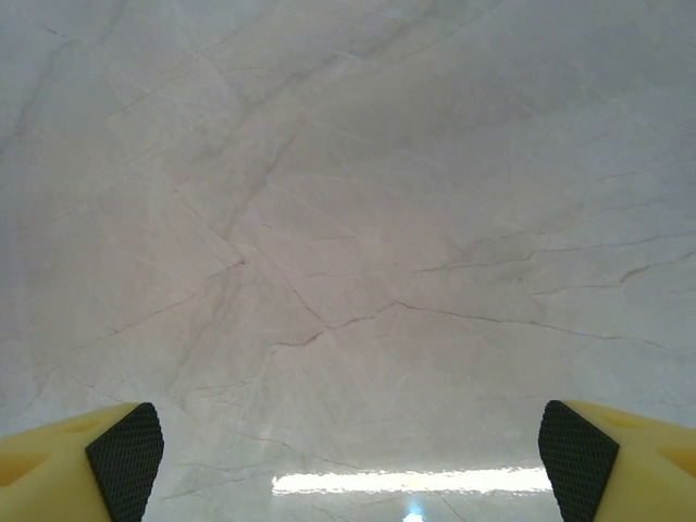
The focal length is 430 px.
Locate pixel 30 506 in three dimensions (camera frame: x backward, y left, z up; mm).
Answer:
(-58, 43, -33)

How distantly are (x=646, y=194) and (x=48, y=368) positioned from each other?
13.28 inches

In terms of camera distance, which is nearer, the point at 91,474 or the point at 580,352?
the point at 91,474

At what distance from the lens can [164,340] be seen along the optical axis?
24.0cm

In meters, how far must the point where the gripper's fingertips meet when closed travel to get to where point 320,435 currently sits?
0.13

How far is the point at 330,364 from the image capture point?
0.681 feet

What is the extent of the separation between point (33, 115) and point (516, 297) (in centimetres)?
30.9

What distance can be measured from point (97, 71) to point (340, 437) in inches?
9.96

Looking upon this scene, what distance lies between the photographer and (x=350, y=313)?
20.4 centimetres

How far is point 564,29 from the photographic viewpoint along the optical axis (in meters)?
0.17

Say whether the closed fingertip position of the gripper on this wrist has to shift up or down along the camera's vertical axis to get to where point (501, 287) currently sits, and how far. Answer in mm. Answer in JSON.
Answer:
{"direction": "up", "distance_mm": 24}

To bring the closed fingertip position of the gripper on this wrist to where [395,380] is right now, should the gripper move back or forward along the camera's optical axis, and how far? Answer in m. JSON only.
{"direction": "forward", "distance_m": 0.104}

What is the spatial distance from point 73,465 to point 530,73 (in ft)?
0.65

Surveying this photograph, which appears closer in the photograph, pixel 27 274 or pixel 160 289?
pixel 160 289

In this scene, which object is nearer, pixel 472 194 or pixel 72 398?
pixel 472 194

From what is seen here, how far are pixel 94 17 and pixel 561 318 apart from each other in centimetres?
30.5

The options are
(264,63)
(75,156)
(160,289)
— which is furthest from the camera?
(75,156)

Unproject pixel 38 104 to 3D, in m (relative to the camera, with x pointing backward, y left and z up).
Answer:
(-0.271, 0.195, 0.101)

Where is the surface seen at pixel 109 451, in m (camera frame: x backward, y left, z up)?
(-0.076, 0.042, -0.034)

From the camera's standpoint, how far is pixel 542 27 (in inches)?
6.91

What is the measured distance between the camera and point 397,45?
7.69 inches

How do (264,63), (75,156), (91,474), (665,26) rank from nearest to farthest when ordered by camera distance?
(91,474), (665,26), (264,63), (75,156)

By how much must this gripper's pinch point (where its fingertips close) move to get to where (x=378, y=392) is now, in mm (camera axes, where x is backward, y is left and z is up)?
(-107, -15, -25)

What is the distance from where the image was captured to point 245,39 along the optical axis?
8.73 inches

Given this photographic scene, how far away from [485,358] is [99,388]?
0.734 ft

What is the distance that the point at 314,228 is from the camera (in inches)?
8.24

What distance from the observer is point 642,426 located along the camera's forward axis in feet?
0.24
